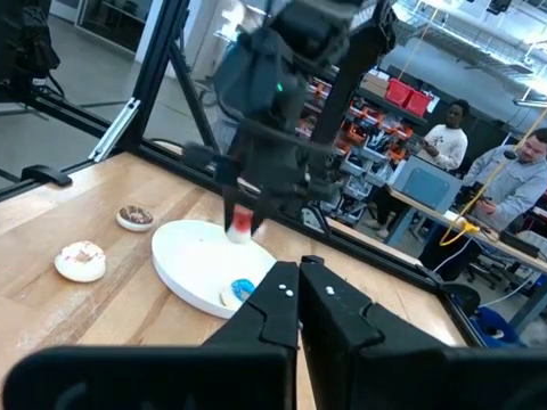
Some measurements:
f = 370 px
Which is nearer to us in this shot, the point at (x=316, y=317) or the point at (x=378, y=104)? Reply in plain English. -> The point at (x=316, y=317) is the nearer one.
how far away is the point at (x=292, y=331) from the camera in this shot
Reply in plain English. -> Its depth is about 0.063 meters.
How far from the camera would you say the point at (x=27, y=60) is? Reply in plain English. -> Its depth is about 0.692 meters.
quick q: the point at (x=229, y=223) under 0.23 meters from the cam? Return a boolean. -> False
Measure the point at (x=378, y=104) to the point at (x=27, y=60), straight line. Reply in plain English. -> They're about 1.828 meters apart.
